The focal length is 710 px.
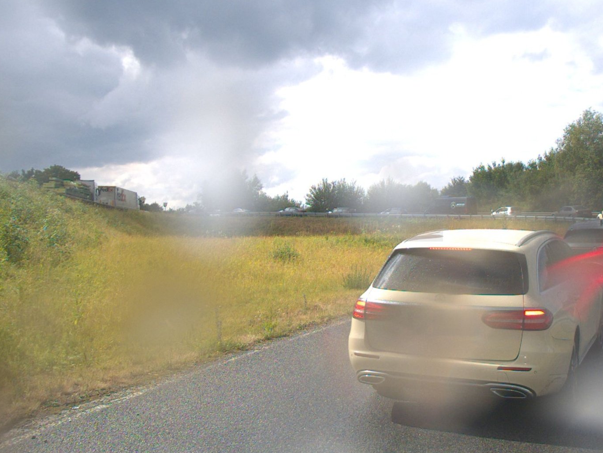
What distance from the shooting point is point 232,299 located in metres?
14.7

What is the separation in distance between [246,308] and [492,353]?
8904mm

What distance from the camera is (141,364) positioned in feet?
27.6

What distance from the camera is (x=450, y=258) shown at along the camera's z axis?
5.47 m

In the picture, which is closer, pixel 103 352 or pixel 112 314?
pixel 103 352

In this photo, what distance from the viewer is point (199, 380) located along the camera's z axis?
7.26 m

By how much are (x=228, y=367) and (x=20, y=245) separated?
13660 millimetres

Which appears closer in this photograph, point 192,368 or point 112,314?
point 192,368

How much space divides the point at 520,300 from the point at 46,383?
4.68m

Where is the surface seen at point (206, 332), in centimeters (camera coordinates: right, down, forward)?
(-145, 156, 1114)

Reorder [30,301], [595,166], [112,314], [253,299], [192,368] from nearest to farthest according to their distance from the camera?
[192,368] → [30,301] → [112,314] → [253,299] → [595,166]

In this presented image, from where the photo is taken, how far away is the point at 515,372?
5.11 metres

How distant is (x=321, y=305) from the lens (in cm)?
1392

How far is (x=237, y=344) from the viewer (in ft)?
30.2

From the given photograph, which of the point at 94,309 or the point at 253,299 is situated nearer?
the point at 94,309

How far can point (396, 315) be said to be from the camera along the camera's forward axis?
5.60m

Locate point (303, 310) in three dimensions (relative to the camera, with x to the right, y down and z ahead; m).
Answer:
(0.03, 1.50, 13.44)

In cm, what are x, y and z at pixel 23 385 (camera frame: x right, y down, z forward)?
(-275, 150, 729)

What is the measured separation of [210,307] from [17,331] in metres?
4.45

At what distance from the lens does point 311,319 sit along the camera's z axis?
11.5 metres

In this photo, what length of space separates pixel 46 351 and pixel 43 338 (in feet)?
1.68

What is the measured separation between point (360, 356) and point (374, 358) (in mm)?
115

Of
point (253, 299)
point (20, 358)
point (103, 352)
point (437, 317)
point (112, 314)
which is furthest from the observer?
point (253, 299)
